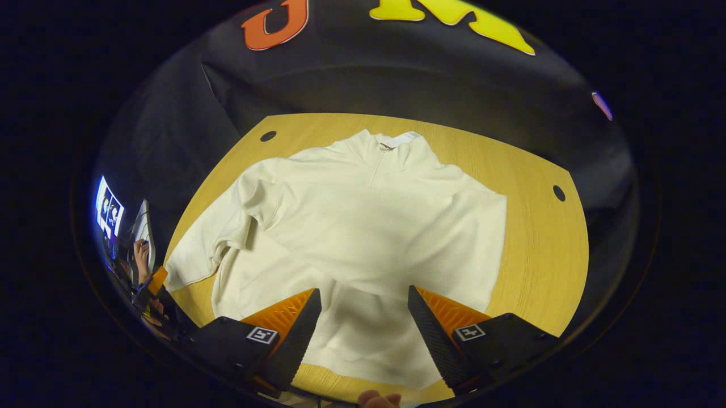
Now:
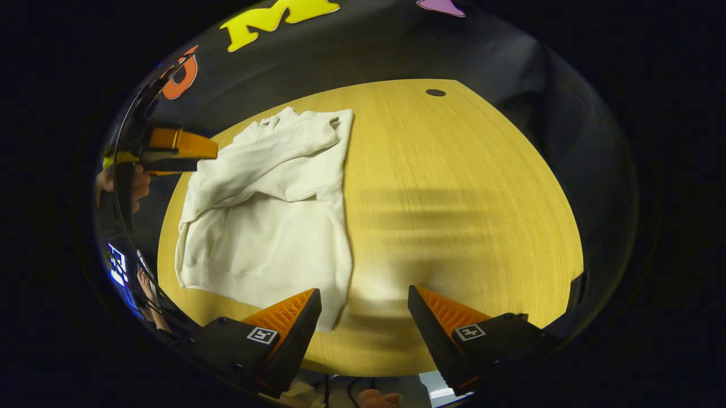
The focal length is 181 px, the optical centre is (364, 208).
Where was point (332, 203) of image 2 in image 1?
hidden
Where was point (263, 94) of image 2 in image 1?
[385, 96]
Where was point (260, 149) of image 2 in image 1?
[390, 197]
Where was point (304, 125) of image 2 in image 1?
[464, 198]
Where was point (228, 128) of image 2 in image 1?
[315, 114]
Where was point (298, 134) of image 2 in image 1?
[456, 209]
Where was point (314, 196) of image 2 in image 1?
hidden
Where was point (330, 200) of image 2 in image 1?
hidden
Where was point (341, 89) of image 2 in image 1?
[478, 138]
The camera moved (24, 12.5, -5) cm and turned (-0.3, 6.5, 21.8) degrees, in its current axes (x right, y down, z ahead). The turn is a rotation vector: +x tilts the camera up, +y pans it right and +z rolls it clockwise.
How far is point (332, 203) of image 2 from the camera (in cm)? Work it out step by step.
Same point in image 1: hidden, so can't triangulate
Depth by eye ≈ 23.4 cm
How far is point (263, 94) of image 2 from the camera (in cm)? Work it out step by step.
Same point in image 1: (385, 96)
Lens distortion: too large to triangulate
Depth by eye ≈ 44.7 cm
